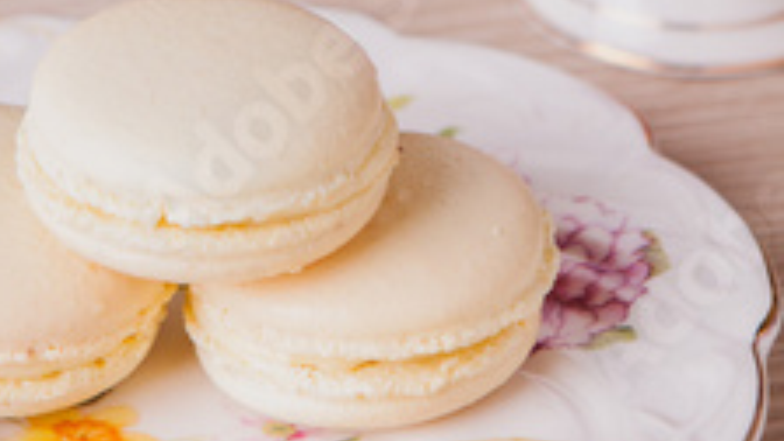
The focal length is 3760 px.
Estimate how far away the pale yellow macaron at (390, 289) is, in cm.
42.3
